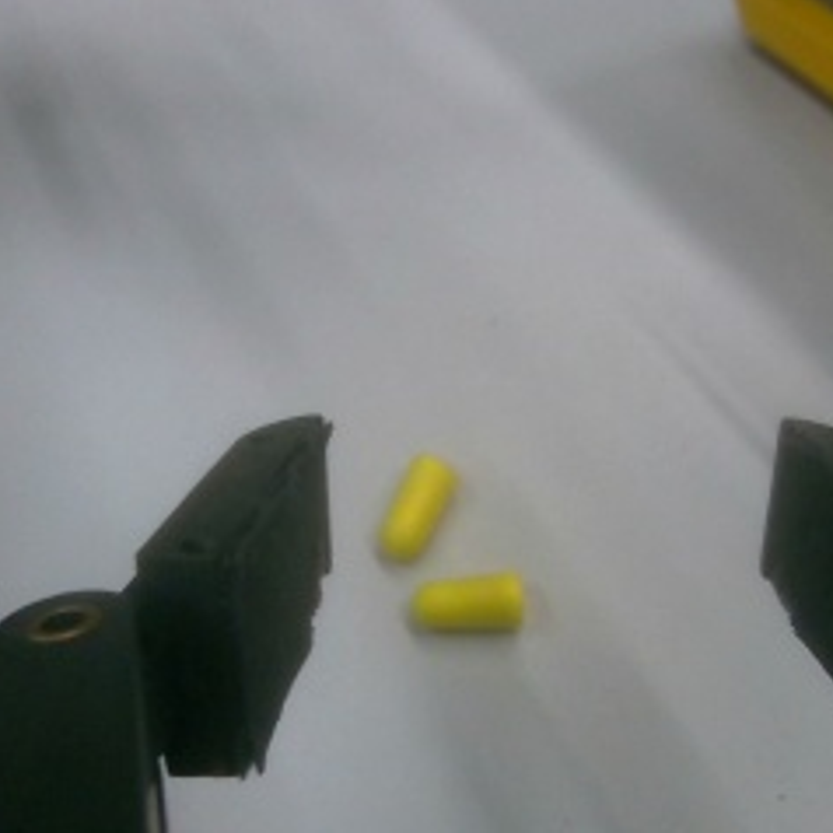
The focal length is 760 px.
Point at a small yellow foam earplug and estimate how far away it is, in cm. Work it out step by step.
Location: (477, 603)
Edges: (415, 614), (522, 599)
Apparent size = √((522 − 415)² + (614 − 599)²) = 108 px
Actual size ≈ 2.4 cm
Distance from the camera = focal length × actual size ÷ apparent size = 760 × 2.4 ÷ 108 = 16.9 cm
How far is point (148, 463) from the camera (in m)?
0.192
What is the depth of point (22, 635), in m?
0.063
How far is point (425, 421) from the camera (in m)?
0.202
